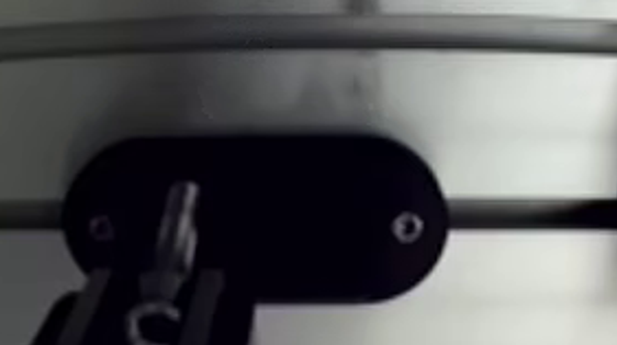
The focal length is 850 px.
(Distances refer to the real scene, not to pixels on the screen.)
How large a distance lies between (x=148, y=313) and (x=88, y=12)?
0.09 m

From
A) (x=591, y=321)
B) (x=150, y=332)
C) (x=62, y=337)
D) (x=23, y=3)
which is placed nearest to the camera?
(x=62, y=337)

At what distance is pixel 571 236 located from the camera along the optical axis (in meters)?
0.23

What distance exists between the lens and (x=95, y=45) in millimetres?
226

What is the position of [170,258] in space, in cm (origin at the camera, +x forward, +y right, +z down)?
(18.1, -3.0, 1.9)

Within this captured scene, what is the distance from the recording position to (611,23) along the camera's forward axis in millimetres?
220

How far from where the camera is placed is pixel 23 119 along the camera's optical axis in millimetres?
226

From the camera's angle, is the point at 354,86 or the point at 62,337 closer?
the point at 62,337

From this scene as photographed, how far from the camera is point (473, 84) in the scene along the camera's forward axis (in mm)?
220

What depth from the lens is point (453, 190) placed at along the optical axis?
228mm

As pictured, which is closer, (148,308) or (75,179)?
(148,308)

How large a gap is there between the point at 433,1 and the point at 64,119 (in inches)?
4.11

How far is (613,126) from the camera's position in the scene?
0.22 meters

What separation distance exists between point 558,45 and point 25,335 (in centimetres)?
17.9

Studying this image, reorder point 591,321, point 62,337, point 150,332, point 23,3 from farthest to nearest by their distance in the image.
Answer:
point 591,321 → point 23,3 → point 150,332 → point 62,337

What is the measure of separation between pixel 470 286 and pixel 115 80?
115 mm

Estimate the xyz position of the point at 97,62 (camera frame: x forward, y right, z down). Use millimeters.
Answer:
(221, -56, -30)

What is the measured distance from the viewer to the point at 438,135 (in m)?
0.22

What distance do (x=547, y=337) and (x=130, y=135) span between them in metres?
0.13

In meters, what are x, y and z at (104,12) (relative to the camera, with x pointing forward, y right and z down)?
(0.216, -0.054, -0.043)

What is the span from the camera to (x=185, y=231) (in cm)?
19.1

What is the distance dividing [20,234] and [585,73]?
6.52 inches
